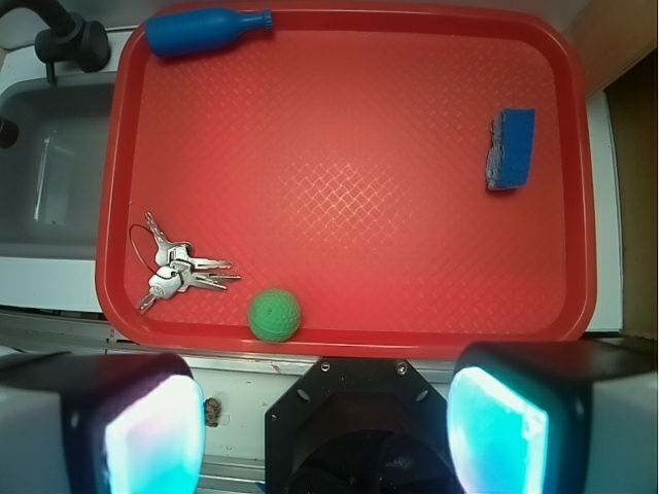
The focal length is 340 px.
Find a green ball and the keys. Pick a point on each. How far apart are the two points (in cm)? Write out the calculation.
Green ball: at (274, 313), depth ≈ 26.0 cm
Keys: at (171, 274), depth ≈ 28.5 cm
Difference across the image ≈ 9.4 cm
Depth difference = 28.5 - 26.0 = 2.5 cm
Total distance = √(difference across the image² + depth difference²) = √(9.4² + 2.5²) = 9.7 cm
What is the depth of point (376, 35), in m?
0.308
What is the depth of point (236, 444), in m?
0.282
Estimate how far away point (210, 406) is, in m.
0.282
